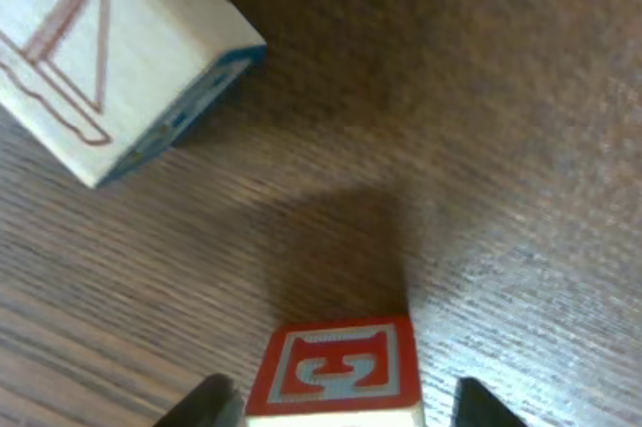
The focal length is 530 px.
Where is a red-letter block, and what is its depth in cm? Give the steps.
Location: (335, 408)
Endpoints: (247, 422), (421, 407)
Span in pixels = sqrt((421 - 247)**2 + (422 - 407)**2) = 175 px
Actual span ~ 2.9 cm
Depth = focal length * actual span / span in pixels = 530 * 2.9 / 175 = 8.8 cm
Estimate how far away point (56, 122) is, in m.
0.077
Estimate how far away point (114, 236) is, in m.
0.114
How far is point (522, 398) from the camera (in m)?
0.119
